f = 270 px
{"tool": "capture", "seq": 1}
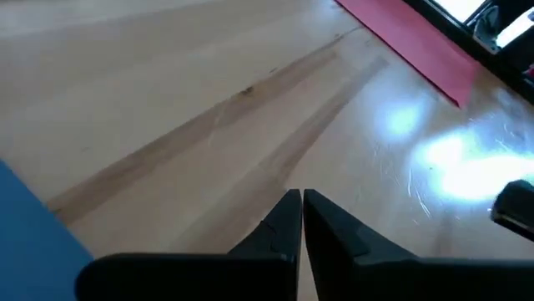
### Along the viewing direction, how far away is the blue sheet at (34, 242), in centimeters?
9.3

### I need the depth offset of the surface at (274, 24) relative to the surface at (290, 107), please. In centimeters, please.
5.3

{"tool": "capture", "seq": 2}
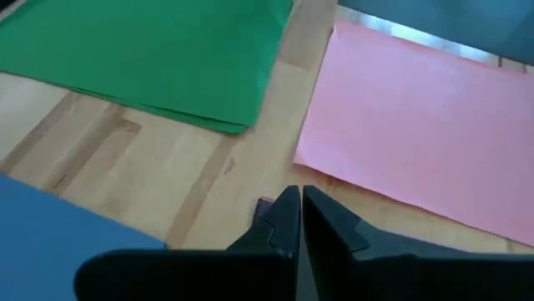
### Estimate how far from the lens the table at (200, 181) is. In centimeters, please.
23.7

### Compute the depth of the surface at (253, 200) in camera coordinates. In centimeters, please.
23.3

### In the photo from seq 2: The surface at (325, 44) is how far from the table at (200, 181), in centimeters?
22.6

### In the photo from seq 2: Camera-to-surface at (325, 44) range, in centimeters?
33.4

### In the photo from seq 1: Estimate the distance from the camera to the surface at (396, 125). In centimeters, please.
24.2

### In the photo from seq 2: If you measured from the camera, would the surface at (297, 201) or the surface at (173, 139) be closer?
surface at (297, 201)

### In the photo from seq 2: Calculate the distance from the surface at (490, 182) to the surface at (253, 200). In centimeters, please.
23.5

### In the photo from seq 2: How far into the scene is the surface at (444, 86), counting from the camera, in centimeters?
31.9

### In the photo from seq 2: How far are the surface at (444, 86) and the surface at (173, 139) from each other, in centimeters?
31.2

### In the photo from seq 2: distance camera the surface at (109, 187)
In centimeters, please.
22.7

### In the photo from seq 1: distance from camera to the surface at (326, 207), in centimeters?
8.4

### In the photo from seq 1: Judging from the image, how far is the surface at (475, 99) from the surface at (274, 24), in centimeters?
30.7

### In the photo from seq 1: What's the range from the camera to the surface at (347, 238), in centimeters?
6.4

